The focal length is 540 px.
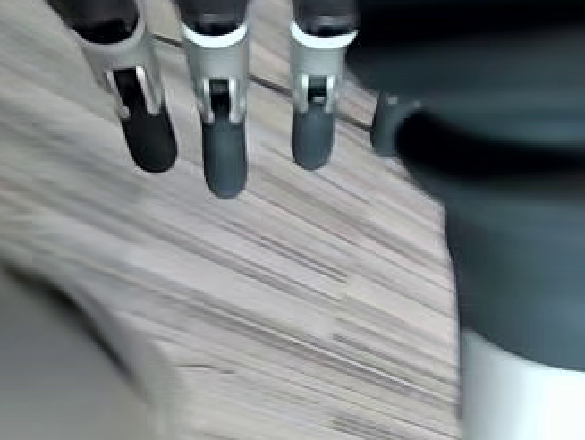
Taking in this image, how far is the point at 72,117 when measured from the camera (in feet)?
1.91

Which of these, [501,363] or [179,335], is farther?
[179,335]

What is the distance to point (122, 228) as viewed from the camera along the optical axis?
1.941 feet

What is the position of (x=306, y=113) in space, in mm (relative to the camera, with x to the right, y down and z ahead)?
(5, -36, 193)

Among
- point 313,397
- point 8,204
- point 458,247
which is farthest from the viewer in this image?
point 313,397

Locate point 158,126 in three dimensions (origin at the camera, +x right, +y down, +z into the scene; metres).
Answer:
(-0.045, -0.032, 0.188)

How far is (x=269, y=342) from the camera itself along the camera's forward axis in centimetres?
66.2

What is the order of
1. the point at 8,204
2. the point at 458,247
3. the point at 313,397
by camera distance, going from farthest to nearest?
the point at 313,397
the point at 8,204
the point at 458,247

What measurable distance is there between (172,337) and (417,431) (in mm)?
390

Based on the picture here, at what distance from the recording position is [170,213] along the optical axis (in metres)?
0.62

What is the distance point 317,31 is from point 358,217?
58.8cm

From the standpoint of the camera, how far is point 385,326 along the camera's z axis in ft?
2.47

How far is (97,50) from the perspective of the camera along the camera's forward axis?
7.00 inches

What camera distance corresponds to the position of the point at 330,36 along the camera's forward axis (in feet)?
0.58

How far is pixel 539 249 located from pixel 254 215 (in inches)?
20.58

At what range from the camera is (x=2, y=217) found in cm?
53.5

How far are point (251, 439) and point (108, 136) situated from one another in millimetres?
384

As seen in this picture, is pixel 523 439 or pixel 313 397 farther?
pixel 313 397

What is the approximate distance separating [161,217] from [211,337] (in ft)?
0.49

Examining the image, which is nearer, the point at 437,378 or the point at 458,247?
the point at 458,247

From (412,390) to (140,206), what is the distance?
0.46 metres

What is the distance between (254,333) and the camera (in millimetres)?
653

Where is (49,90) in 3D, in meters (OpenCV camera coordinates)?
(-0.251, -0.133, 0.576)
